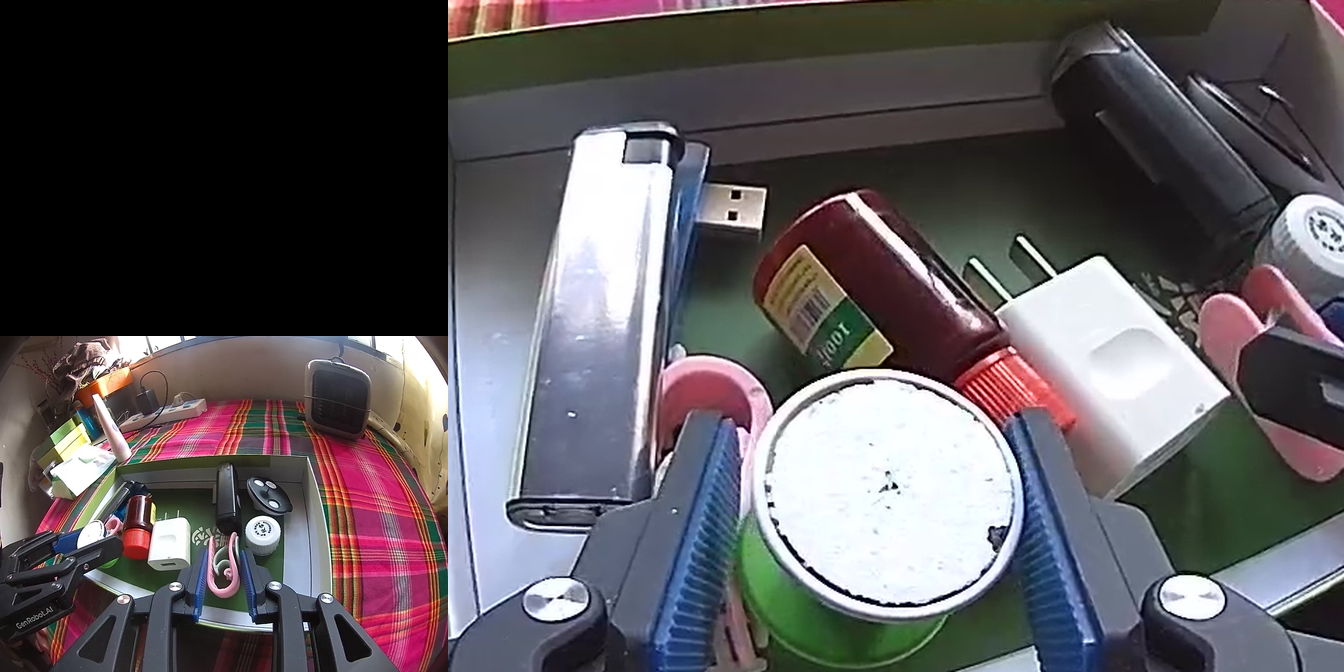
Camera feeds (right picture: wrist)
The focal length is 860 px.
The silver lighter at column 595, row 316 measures 0.023 m across.
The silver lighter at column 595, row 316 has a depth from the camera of 0.134 m.
